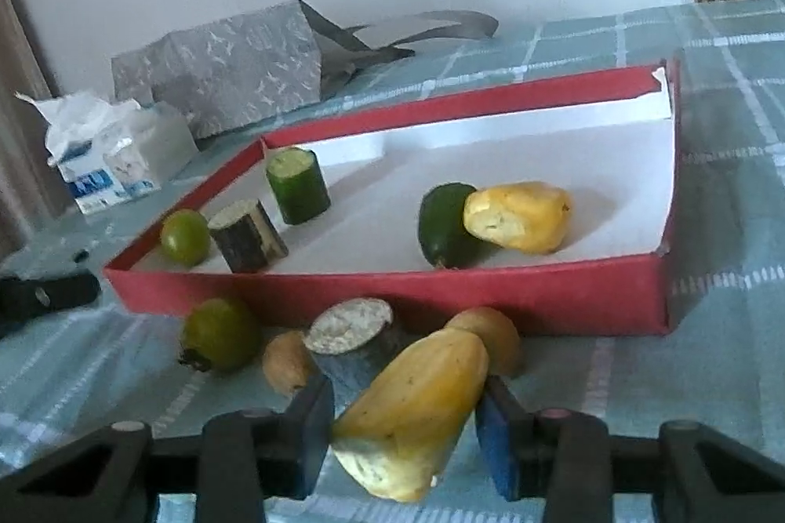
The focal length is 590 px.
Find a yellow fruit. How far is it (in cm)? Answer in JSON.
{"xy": [396, 435], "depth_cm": 12.1}
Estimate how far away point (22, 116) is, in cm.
107.4
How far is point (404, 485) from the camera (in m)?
0.12
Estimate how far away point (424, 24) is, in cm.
65.0
